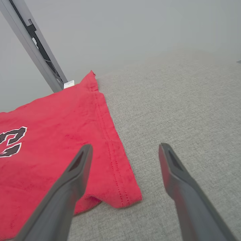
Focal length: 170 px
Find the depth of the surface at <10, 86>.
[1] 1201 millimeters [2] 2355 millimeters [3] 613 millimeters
3
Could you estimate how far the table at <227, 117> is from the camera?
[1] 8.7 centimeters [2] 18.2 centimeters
2
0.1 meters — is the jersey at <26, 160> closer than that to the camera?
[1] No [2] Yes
1
